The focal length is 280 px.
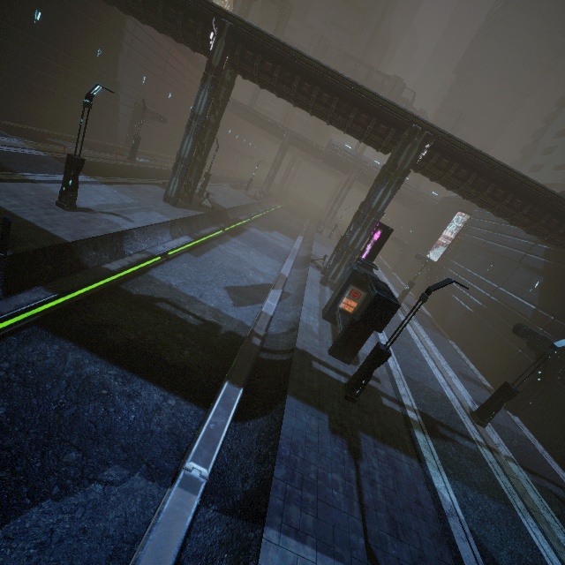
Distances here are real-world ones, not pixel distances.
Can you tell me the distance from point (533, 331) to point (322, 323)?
11381 millimetres

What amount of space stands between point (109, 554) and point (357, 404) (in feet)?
26.8

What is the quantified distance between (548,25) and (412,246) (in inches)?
2485

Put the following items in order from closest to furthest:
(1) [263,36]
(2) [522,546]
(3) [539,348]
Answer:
(2) [522,546]
(3) [539,348]
(1) [263,36]

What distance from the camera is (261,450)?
7758 mm

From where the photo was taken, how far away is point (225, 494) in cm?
674

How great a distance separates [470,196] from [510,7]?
248 ft

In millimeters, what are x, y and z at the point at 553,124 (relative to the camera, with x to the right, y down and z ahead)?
(48040, -28135, 50156)

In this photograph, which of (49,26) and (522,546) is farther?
(49,26)

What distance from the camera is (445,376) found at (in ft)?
56.6

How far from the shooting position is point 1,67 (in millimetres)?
18641

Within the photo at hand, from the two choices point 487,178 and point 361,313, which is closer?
point 361,313

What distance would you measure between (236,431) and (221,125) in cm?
5792

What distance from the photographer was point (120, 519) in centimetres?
567

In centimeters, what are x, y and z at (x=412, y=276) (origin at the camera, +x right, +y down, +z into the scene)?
(1826, -80, 3962)

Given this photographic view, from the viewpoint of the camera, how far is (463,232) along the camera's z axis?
106 feet

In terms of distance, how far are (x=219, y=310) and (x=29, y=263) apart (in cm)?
732

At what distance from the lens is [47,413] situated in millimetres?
6676

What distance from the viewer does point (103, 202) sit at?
1600 centimetres

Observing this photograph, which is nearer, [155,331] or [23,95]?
[155,331]

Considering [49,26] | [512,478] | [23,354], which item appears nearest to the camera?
[23,354]

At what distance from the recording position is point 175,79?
35.1m

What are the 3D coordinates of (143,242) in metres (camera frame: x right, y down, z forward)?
(-7.69, -2.22, 15.62)
